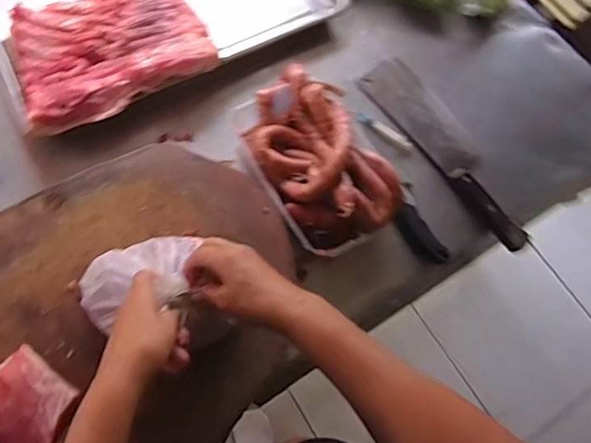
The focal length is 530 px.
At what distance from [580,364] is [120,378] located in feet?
4.382

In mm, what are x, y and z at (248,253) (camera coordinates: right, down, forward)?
(-52, 31, 556)

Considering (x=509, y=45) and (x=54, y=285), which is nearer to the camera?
(x=54, y=285)

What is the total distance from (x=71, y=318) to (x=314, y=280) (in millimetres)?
338

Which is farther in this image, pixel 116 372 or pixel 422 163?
pixel 422 163

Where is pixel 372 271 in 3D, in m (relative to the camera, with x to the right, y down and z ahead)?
(0.102, 0.066, 0.801)

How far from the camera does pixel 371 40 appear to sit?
3.082 feet

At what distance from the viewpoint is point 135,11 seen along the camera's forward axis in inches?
31.21

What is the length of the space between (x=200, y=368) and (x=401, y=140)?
1.494 feet

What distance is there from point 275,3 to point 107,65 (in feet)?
1.067

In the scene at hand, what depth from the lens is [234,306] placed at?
523mm

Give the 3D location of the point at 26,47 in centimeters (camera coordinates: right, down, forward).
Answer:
(-42.8, -27.3, 75.7)

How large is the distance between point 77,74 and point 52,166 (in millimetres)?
146

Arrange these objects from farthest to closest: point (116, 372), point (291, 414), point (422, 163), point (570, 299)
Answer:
point (570, 299)
point (291, 414)
point (422, 163)
point (116, 372)

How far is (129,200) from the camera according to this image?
2.224ft

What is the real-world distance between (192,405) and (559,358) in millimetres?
1114

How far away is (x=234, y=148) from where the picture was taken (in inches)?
29.96

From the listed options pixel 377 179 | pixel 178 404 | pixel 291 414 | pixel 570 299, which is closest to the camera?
pixel 178 404

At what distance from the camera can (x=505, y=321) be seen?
1439mm

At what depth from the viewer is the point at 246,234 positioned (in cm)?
74.3

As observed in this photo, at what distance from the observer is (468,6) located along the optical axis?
2.925ft

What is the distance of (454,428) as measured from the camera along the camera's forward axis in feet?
1.526
